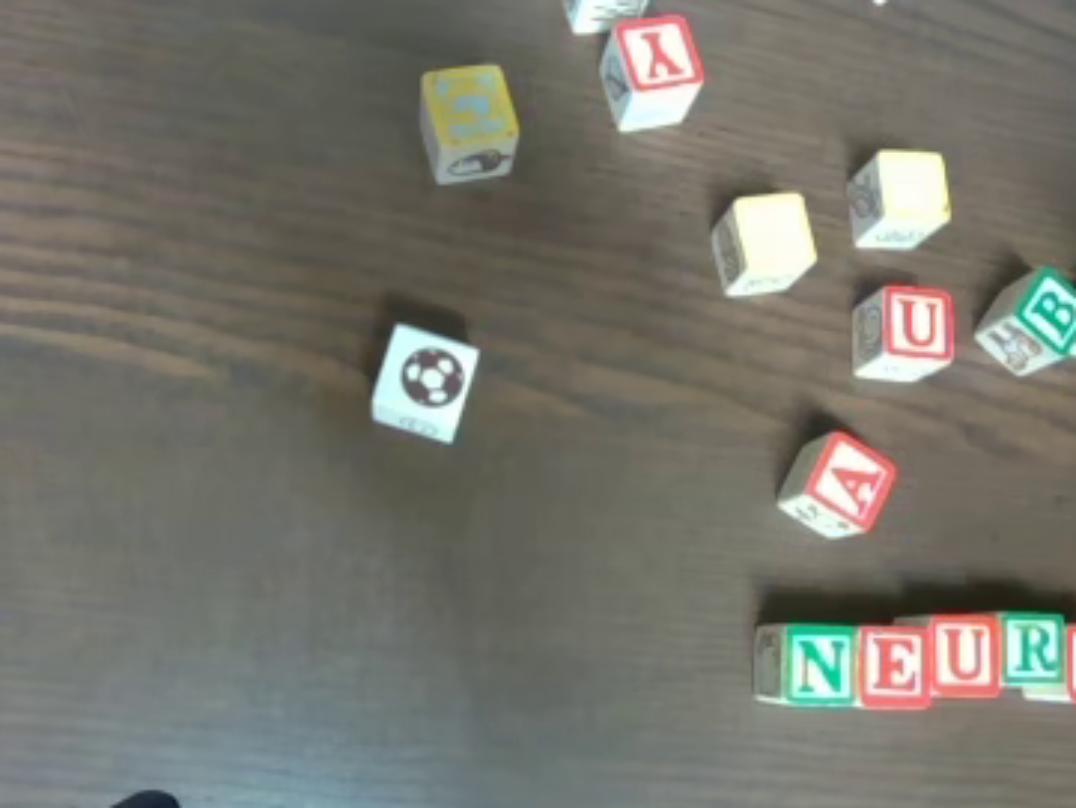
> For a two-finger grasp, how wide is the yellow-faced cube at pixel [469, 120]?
The yellow-faced cube at pixel [469, 120]: about 1.3 inches.
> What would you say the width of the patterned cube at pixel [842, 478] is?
Probably around 1.4 inches.
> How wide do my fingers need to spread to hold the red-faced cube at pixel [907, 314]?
roughly 1.5 inches
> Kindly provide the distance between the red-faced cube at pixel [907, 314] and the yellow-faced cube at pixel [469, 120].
They're about 7.3 inches apart.
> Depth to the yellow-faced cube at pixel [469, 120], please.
Somewhere near 14.0 inches.
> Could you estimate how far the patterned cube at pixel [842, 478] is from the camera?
That's 14.5 inches.
